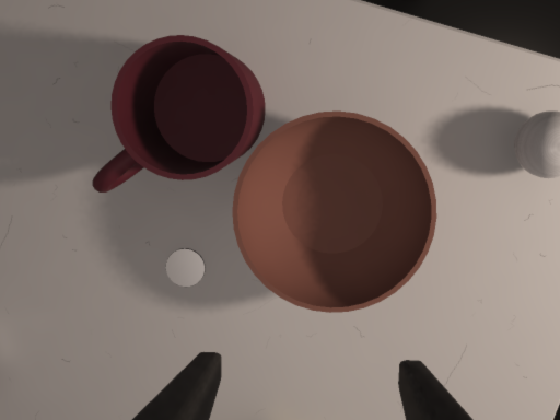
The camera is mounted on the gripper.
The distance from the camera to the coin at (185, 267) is 0.41 metres.
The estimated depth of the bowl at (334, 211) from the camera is 0.40 metres.
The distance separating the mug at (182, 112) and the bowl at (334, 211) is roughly 0.11 metres.
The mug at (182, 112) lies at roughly 0.39 metres from the camera.
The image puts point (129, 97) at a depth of 0.34 metres.
